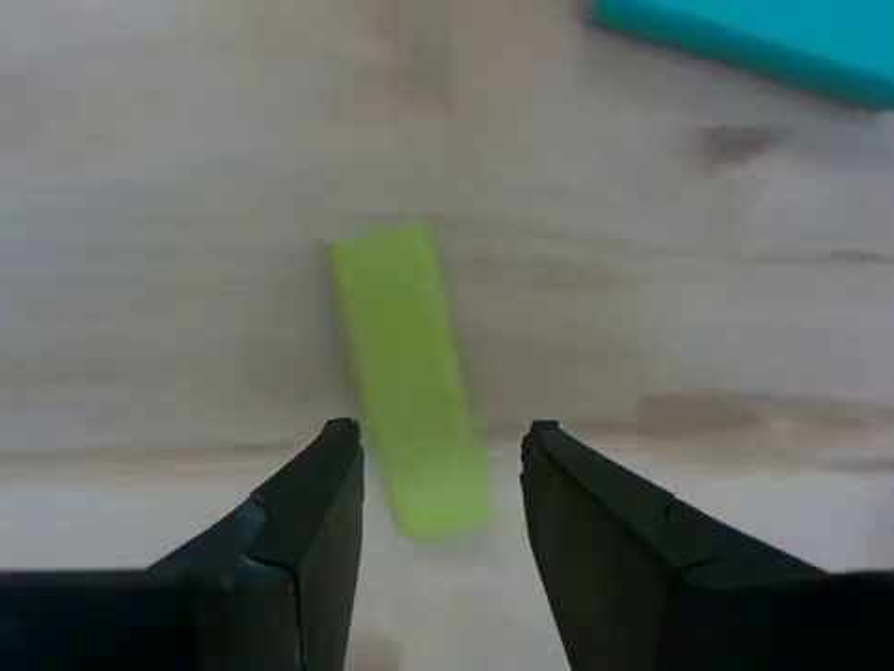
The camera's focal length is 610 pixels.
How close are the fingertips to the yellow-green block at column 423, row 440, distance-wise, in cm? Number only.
4

